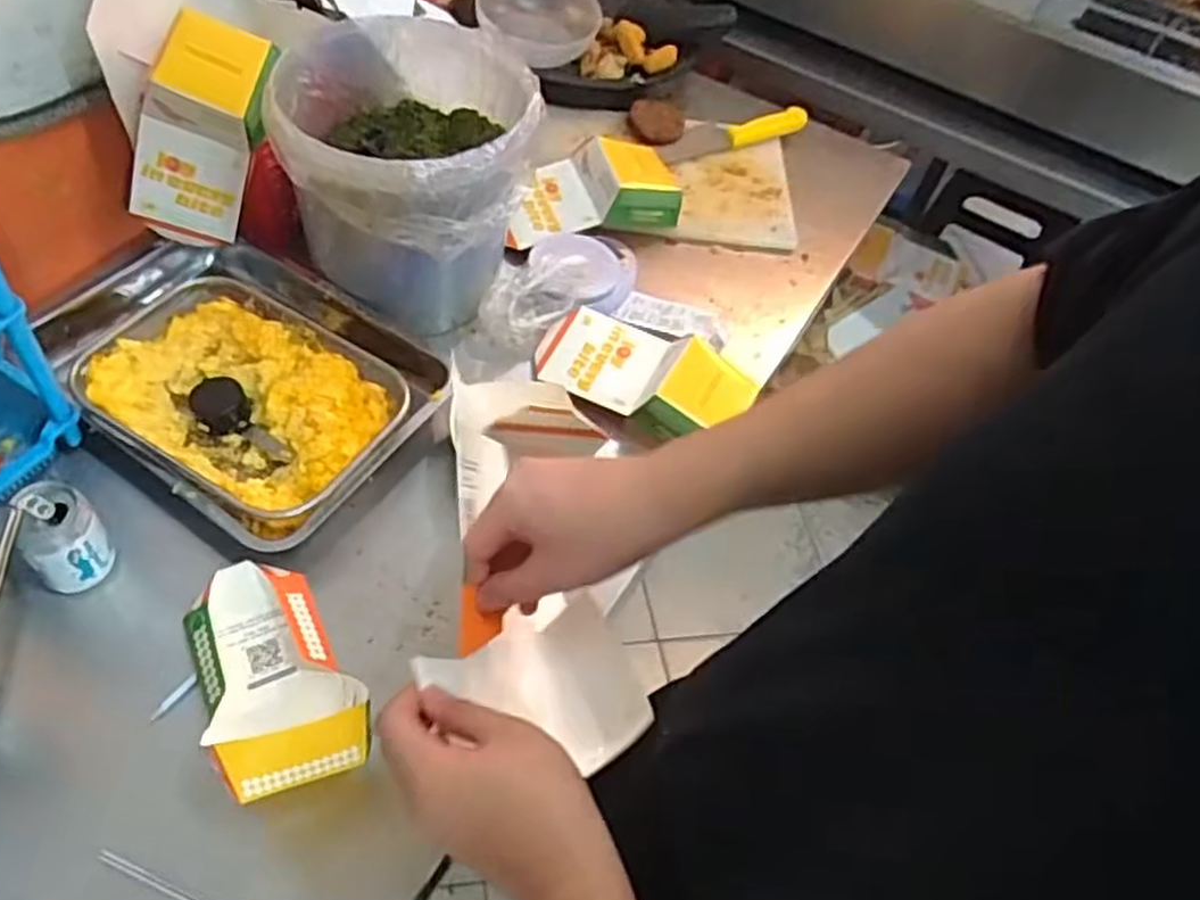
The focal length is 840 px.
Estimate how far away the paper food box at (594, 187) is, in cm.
102.5
